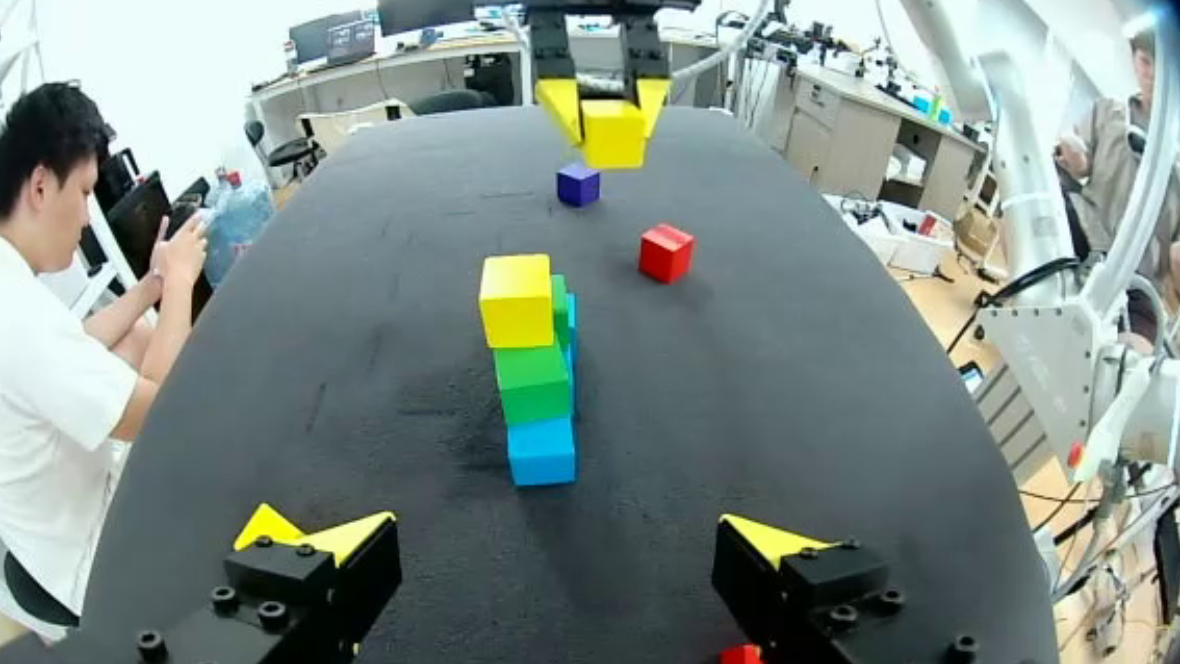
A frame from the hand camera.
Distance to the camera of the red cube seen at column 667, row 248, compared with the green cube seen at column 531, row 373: farther.
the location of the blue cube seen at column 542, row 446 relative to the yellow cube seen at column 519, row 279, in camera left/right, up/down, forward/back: 10 mm right, 75 mm down and 13 mm forward
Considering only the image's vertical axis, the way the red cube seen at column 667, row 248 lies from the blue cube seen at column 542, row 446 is up.
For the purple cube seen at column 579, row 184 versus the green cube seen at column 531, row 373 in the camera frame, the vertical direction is up.
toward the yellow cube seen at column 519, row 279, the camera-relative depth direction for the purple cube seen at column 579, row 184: closer
